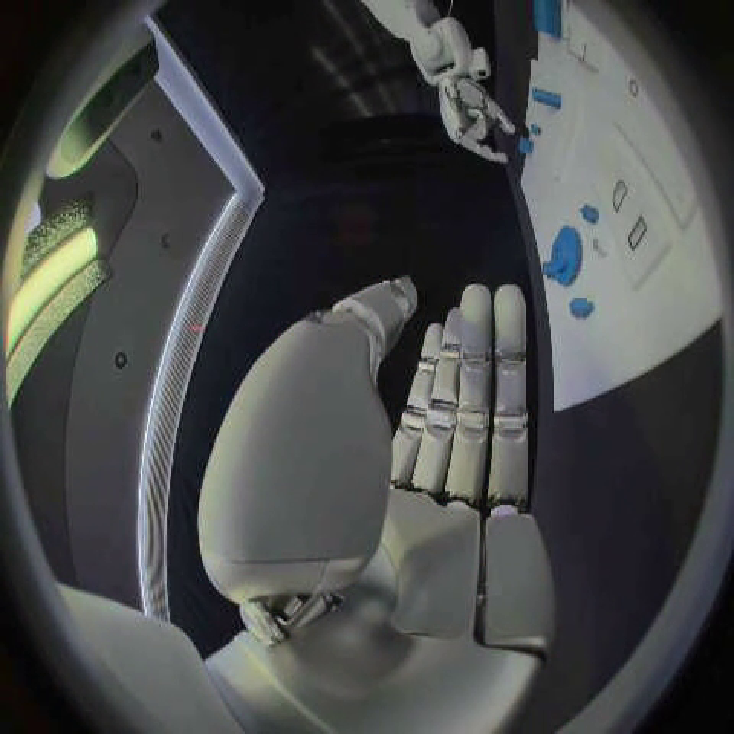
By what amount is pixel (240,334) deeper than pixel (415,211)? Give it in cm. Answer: around 13.2 cm
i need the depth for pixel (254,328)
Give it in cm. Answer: around 83.2 cm
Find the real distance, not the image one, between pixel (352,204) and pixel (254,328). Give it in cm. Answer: around 63.5 cm
